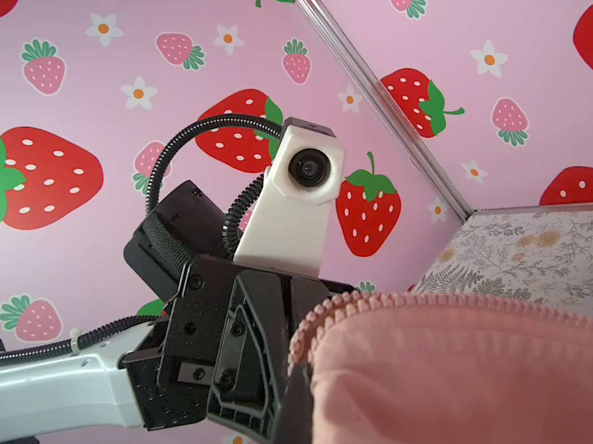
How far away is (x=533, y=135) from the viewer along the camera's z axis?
605mm

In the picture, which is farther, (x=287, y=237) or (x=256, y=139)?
(x=256, y=139)

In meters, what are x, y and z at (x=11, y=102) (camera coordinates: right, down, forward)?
(-0.504, -0.202, 0.652)

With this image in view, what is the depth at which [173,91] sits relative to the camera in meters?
0.72

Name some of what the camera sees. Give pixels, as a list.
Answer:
- jacket [532,423]

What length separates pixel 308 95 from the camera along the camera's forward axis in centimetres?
79.8

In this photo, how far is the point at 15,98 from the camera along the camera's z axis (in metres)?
0.65

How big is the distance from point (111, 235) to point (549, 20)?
2.572 ft

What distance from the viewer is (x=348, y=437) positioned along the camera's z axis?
0.239 feet

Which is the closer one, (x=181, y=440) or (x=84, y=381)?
(x=84, y=381)

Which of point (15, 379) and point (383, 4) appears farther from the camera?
point (383, 4)

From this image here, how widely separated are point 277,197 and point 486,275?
581 millimetres

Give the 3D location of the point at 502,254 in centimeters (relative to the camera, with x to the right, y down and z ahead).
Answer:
(38.0, 5.3, 65.2)

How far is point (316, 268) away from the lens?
0.680 feet

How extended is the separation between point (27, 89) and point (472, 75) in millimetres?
806

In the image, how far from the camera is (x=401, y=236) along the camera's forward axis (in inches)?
33.63

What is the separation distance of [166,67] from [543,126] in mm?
713

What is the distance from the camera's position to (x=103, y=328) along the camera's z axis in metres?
0.30
